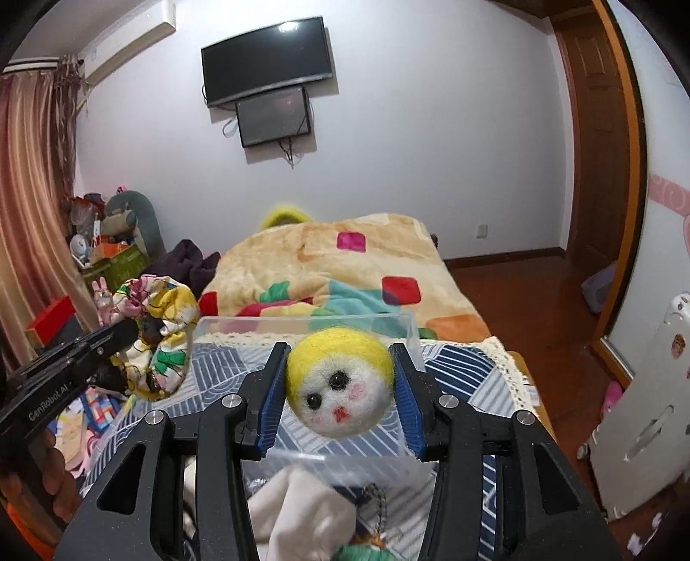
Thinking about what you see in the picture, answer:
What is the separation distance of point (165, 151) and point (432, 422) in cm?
185.8

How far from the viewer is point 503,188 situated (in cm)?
142.8

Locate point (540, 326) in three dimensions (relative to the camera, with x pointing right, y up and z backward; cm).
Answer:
(104.9, -20.4, -107.6)

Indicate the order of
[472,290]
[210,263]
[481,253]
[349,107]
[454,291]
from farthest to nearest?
[481,253]
[472,290]
[349,107]
[210,263]
[454,291]

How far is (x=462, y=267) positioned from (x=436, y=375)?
1630mm

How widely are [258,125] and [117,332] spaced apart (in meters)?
1.41

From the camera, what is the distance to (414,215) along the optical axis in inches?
60.37

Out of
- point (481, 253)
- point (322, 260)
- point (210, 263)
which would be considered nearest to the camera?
point (322, 260)

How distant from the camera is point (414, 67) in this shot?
3.533 ft

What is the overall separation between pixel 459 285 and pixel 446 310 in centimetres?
117.2

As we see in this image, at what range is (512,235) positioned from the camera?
159.1 centimetres

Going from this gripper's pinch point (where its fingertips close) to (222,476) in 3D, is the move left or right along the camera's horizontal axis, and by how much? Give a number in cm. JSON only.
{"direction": "left", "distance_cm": 2.8}

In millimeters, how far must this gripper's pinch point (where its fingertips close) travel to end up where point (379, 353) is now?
32

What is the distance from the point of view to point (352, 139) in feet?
4.29

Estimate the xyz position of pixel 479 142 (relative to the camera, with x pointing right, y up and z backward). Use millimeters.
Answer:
(866, 883, -1288)

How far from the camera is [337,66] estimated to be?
1.09m

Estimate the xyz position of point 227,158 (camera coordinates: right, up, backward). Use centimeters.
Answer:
(-63.7, 74.8, -132.9)

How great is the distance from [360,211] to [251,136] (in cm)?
76.1

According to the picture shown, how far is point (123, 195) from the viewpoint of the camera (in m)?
1.29

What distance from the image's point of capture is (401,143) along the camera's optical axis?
4.331 feet

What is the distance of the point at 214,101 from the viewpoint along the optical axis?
1.10m

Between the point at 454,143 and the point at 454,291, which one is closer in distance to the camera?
the point at 454,291

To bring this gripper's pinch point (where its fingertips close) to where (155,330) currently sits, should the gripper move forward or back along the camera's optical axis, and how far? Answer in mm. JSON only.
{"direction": "forward", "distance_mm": 26}

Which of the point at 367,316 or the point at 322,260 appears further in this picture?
the point at 322,260

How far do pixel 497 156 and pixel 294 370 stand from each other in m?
1.82

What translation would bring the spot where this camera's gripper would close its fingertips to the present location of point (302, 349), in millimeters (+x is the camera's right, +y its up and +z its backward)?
(-15, 11, 24)

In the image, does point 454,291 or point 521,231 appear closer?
point 454,291
